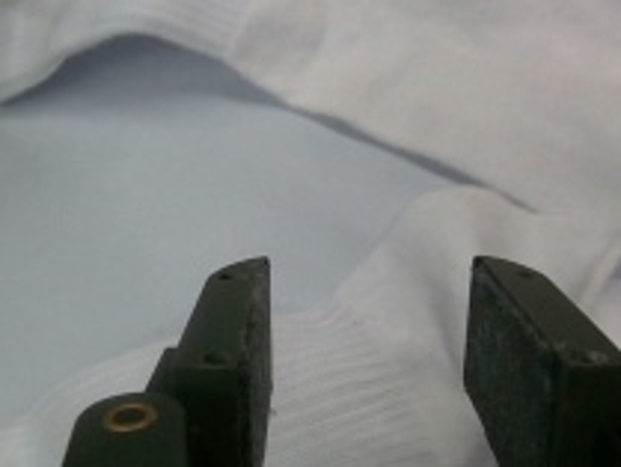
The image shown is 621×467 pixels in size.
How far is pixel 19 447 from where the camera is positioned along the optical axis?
14.2 centimetres

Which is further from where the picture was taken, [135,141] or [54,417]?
[135,141]

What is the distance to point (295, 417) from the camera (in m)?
0.123

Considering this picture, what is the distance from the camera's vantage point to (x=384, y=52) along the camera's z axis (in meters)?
0.182

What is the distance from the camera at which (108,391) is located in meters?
0.148

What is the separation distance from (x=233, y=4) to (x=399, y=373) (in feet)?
0.435

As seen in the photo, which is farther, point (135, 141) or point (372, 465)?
point (135, 141)

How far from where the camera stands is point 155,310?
0.160 meters

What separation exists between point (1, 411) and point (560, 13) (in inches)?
6.92

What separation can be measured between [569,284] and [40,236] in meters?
0.137

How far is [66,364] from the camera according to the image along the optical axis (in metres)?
0.158

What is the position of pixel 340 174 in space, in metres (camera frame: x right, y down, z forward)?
(0.008, -0.015, 0.166)

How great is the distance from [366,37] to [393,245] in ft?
0.223

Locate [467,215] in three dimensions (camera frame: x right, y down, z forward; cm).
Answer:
(3.4, -0.4, 14.0)

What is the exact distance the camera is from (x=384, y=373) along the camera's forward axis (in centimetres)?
12.5

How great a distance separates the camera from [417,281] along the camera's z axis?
140 mm

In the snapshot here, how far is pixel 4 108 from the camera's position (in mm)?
208

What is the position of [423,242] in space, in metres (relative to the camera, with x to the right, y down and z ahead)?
(0.025, 0.002, 0.143)

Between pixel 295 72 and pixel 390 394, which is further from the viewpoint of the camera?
pixel 295 72

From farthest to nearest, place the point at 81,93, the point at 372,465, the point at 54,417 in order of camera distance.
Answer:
1. the point at 81,93
2. the point at 54,417
3. the point at 372,465

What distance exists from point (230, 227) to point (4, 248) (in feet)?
0.219

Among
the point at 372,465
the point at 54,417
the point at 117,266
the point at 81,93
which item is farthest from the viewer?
the point at 81,93

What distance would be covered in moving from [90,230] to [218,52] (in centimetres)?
6.5
